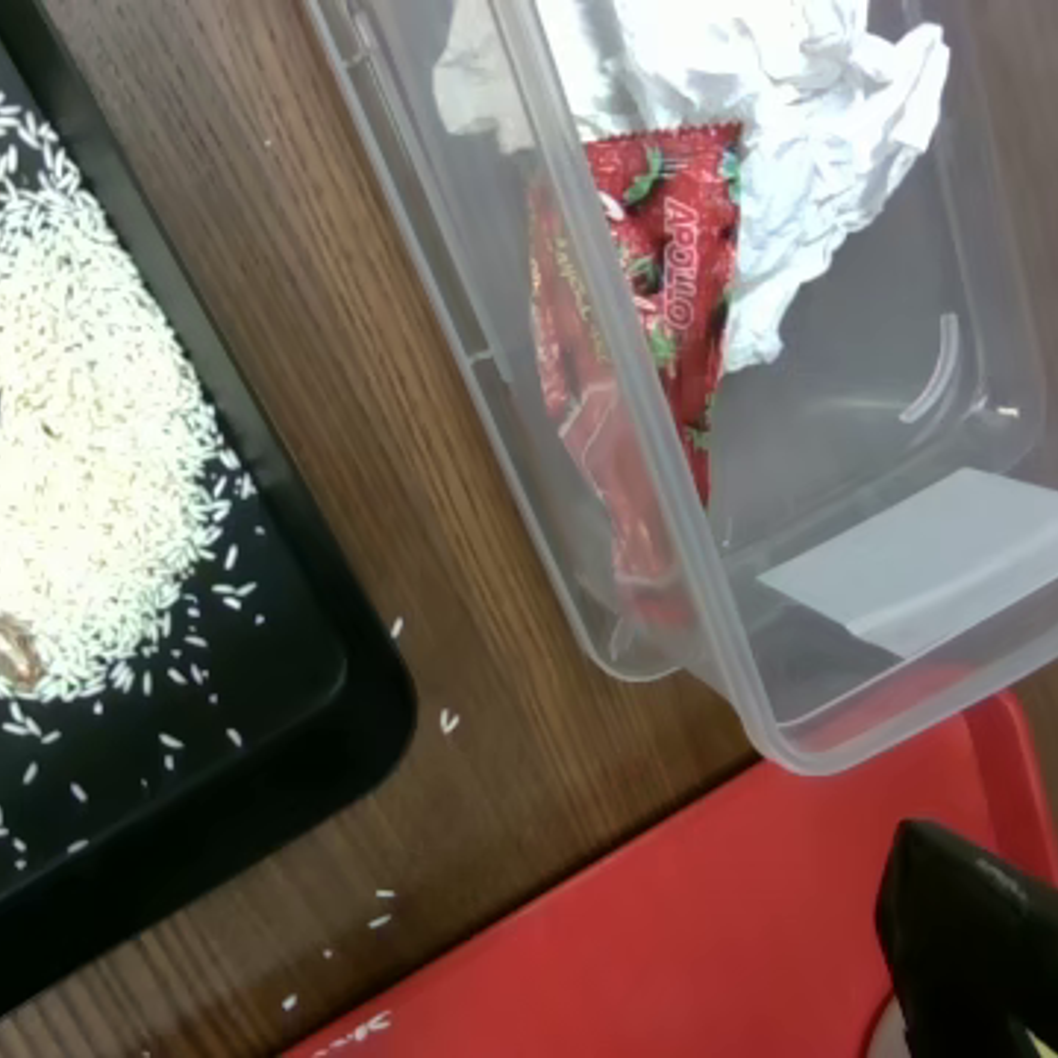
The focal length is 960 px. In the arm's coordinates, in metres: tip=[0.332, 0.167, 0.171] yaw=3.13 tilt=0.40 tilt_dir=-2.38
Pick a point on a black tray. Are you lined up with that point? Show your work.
Black tray: pixel (310, 686)
Spot straight below the gripper: (236, 540)
Error right in the image ≈ 0.021 m
Error up in the image ≈ -0.045 m
Image right, in the arm's axes = (cos(yaw), sin(yaw)) = (cos(3.13), sin(3.13)) = (-1.000, 0.012)
Image up, in the arm's axes = (-sin(yaw), cos(yaw)) = (-0.012, -1.000)
Move = error right · image right + error up · image up = 0.021 · (-1.000, 0.012) + (-0.045) · (-0.012, -1.000) = (-0.020, 0.045) m
Target = tip + move = (0.332, 0.167) + (-0.020, 0.045) = (0.312, 0.212) m
Distance to move = √((-0.020)² + 0.045²) = 0.049 m
Lined up (within 0.02 m)? 0.049 ≥ 0.02, so no
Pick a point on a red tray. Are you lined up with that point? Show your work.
Red tray: pixel (695, 950)
Spot straight below the gripper: (236, 540)
Error right in the image ≈ 0.160 m
Error up in the image ≈ -0.160 m
Image right, in the arm's axes = (cos(yaw), sin(yaw)) = (cos(3.13), sin(3.13)) = (-1.000, 0.012)
Image up, in the arm's axes = (-sin(yaw), cos(yaw)) = (-0.012, -1.000)
Move = error right · image right + error up · image up = 0.160 · (-1.000, 0.012) + (-0.160) · (-0.012, -1.000) = (-0.158, 0.162) m
Target = tip + move = (0.332, 0.167) + (-0.158, 0.162) = (0.174, 0.329) m
Distance to move = √((-0.158)² + 0.162²) = 0.226 m
Lined up (within 0.02 m)? 0.226 ≥ 0.02, so no
